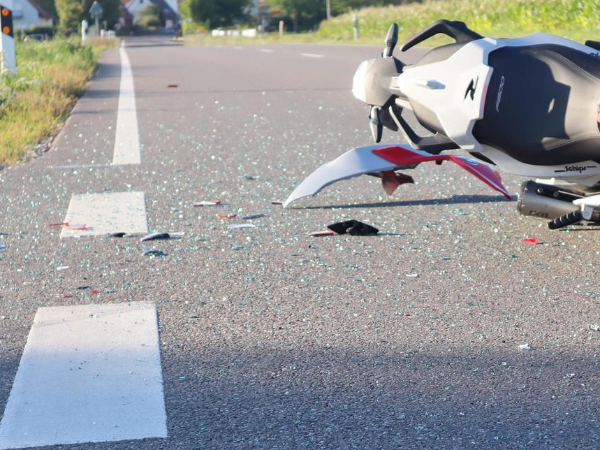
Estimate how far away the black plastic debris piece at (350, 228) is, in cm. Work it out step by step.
Endpoints: (327, 227), (378, 229)
Physical size ≈ 25.2 cm
Size in the image = √((378 - 327)² + (229 - 227)²) = 51 px
Focal length ≈ 1210 px
Distance from the camera = focal length · physical size / size in the image = 1210 · 25.2 / 51 = 597.9 cm
